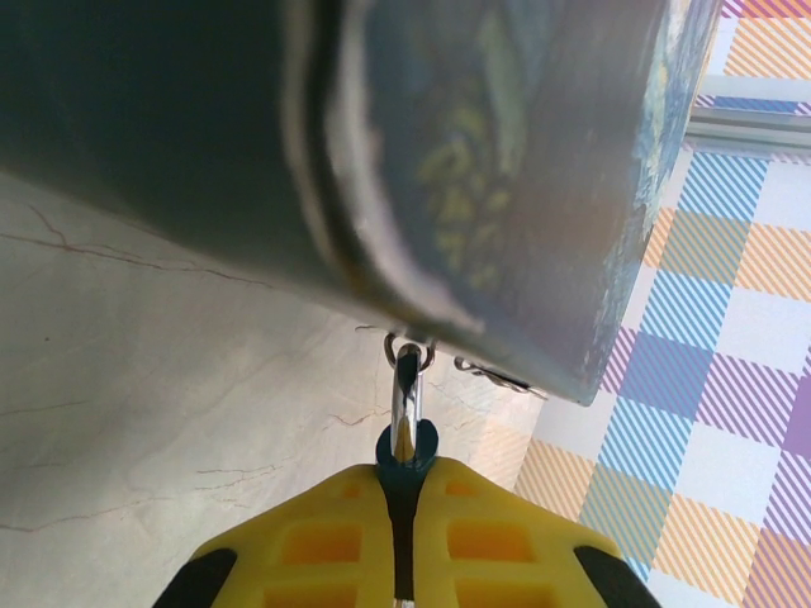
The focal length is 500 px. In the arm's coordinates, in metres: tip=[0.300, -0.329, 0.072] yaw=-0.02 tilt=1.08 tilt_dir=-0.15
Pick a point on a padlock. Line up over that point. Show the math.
Padlock: at (406, 454)
Where the gripper would land: (201, 404)
Error right in the image ≈ 0.001 m
Error up in the image ≈ 0.010 m, ignoring height (the point only appears below the landing spot because of the viewpoint)
Image right, in the arm's axes = (cos(yaw), sin(yaw)) = (cos(-0.02), sin(-0.02)) = (1.000, -0.020)
Image up, in the arm's axes = (-sin(yaw), cos(yaw)) = (0.020, 1.000)
Move = error right × image right + error up × image up = 0.001 × (1.000, -0.020) + 0.010 × (0.020, 1.000) = (0.001, 0.010) m
New position = tip + move = (0.300, -0.329) + (0.001, 0.010) = (0.301, -0.319) m
Length of the move = √(0.001² + 0.010²) = 0.010 m
Lined up before moving (within 0.02 m)? 0.010 < 0.02, so yes
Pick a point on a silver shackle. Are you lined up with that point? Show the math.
Silver shackle: at (403, 386)
Where the gripper would land: (201, 404)
Error right in the image ≈ 0.009 m
Error up in the image ≈ 0.017 m
Image right, in the arm's axes = (cos(yaw), sin(yaw)) = (cos(-0.02), sin(-0.02)) = (1.000, -0.020)
Image up, in the arm's axes = (-sin(yaw), cos(yaw)) = (0.020, 1.000)
Move = error right × image right + error up × image up = 0.009 × (1.000, -0.020) + 0.017 × (0.020, 1.000) = (0.009, 0.017) m
New position = tip + move = (0.300, -0.329) + (0.009, 0.017) = (0.309, -0.312) m
Length of the move = √(0.009² + 0.017²) = 0.019 m
Lined up (within 0.02 m)? 0.019 < 0.02, so yes
